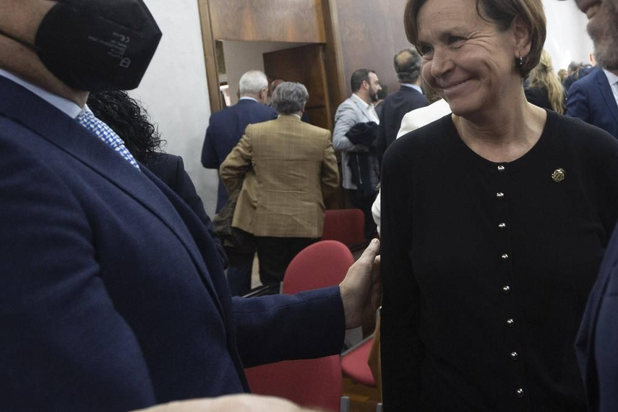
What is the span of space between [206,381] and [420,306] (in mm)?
740

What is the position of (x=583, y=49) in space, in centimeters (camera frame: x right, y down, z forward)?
(648, -364, 1386)

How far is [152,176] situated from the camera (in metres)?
1.07

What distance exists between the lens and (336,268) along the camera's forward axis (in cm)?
257

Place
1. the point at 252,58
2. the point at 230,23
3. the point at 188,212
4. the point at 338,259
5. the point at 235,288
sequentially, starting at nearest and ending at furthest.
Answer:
1. the point at 188,212
2. the point at 338,259
3. the point at 235,288
4. the point at 230,23
5. the point at 252,58

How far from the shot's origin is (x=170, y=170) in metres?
3.01

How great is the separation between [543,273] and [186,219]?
29.7 inches

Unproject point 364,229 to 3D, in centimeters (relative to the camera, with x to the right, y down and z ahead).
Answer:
(46, 17, 508)

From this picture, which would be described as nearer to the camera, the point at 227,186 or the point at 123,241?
the point at 123,241

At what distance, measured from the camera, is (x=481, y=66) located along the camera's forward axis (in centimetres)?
148

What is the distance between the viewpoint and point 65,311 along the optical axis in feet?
2.32

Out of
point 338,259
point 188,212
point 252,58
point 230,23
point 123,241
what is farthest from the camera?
point 252,58

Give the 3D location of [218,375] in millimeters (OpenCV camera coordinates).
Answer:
(-113, 225, 972)

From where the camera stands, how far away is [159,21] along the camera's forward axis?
5.23 m

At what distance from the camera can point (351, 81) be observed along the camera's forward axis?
19.3ft

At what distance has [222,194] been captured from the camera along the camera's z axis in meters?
5.84

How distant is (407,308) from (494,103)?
533 mm

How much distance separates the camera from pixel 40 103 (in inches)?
36.3

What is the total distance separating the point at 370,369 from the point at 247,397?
213 centimetres

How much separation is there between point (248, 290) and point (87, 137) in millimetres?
4096

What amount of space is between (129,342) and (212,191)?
5239 mm

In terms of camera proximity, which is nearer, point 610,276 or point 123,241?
point 610,276
